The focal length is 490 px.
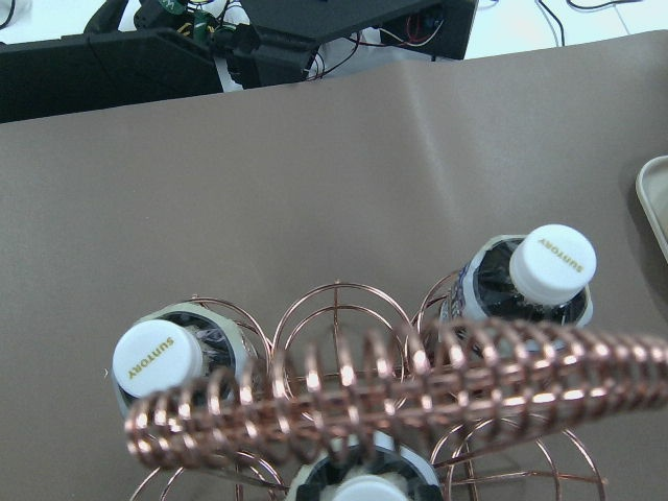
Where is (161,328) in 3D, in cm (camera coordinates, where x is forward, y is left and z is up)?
(18.5, 6.6, -2.8)

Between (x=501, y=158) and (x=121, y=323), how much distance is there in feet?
1.226

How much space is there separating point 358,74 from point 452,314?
1.056 ft

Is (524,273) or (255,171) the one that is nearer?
(524,273)

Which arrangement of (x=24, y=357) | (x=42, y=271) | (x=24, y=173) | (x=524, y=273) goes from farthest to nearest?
(x=24, y=173) → (x=42, y=271) → (x=24, y=357) → (x=524, y=273)

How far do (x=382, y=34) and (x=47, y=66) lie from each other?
370 millimetres

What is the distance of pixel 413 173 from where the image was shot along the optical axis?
45.8 cm

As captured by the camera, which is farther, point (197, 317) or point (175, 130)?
point (175, 130)

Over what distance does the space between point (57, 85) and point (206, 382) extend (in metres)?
0.436

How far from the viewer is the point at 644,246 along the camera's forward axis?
0.434 m

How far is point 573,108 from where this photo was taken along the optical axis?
486 millimetres

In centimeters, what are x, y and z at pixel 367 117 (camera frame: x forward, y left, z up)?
(47.9, -3.3, 13.4)

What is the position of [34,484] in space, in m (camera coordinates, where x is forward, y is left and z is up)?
(0.361, 0.225, -0.174)

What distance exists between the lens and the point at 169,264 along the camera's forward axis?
42.4cm

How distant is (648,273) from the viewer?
42.4 cm

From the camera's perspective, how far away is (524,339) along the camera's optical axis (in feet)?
0.522

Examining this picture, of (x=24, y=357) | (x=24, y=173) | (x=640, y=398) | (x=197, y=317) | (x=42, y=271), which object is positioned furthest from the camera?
(x=24, y=173)

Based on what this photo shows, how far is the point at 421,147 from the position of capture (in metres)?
0.468

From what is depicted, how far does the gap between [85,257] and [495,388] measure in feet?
1.290

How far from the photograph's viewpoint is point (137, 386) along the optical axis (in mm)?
178

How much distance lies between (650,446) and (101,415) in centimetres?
42.8

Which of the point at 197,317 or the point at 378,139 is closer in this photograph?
the point at 197,317

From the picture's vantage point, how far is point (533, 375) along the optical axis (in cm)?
13.8
